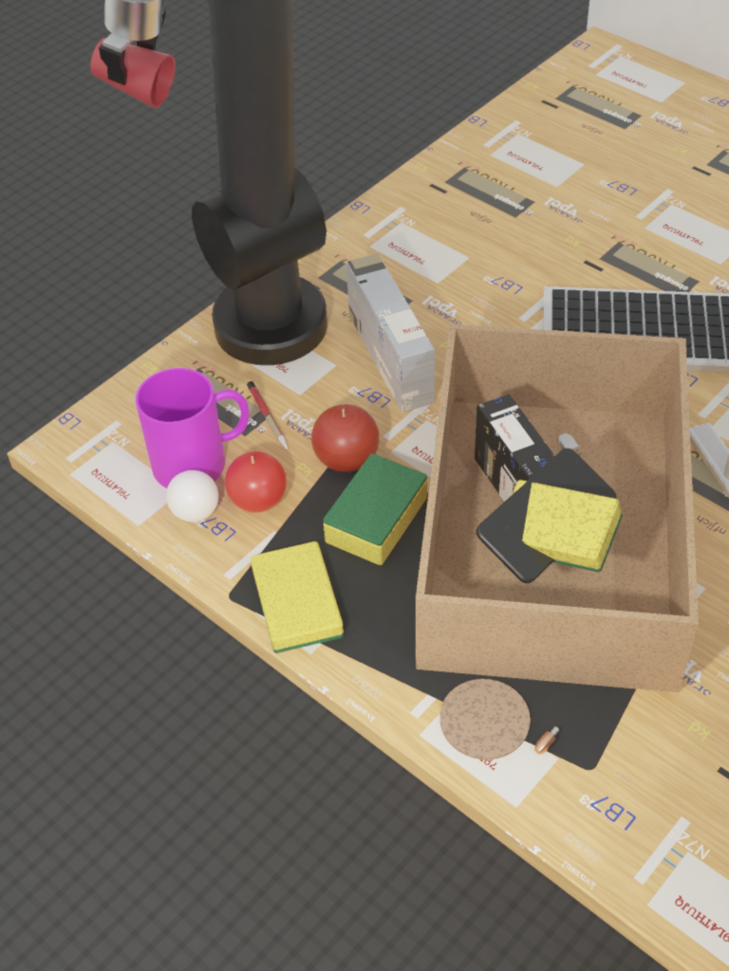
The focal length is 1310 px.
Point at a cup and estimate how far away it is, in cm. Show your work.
Position in the image: (140, 73)
Edges: (125, 91), (139, 48)
Size in pixels = √((139 - 125)² + (91 - 48)²) = 45 px
Physical size ≈ 5.5 cm
Depth = focal length · physical size / size in pixels = 1310 · 5.5 / 45 = 160.1 cm
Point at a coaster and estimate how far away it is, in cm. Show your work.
Position in the image: (484, 719)
Edges: (439, 719), (529, 719)
Size in pixels = 529 - 439 = 90 px
Physical size ≈ 8.7 cm
Depth = focal length · physical size / size in pixels = 1310 · 8.7 / 90 = 126.6 cm
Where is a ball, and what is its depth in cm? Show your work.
Position in the image: (192, 496)
Edges: (166, 495), (217, 495)
Size in pixels = 217 - 166 = 51 px
Physical size ≈ 5.5 cm
Depth = focal length · physical size / size in pixels = 1310 · 5.5 / 51 = 141.3 cm
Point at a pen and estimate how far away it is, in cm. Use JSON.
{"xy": [267, 412], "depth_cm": 153.9}
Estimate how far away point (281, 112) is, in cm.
135.1
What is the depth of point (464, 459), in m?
1.49
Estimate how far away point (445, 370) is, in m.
1.42
